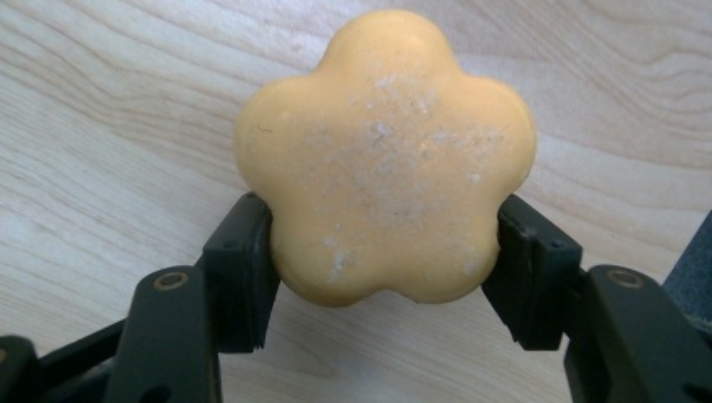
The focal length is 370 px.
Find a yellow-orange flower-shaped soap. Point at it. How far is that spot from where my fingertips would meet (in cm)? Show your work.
Where the fingertips would meet: at (384, 222), depth ≈ 11.2 cm
Yellow-orange flower-shaped soap: at (387, 158), depth ≈ 6.6 cm
Forward = object depth − fingertip depth = 6.6 − 11.2 = -4.6 cm
Right of the fingertips ≈ -0.3 cm
Down from the fingertips ≈ -1.4 cm
Total distance = √(forward² + right² + down²) = √((-4.6)² + (-0.3)² + (-1.4)²) = 4.8 cm
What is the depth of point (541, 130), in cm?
12.7
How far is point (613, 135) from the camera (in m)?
0.130
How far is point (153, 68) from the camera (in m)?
0.114
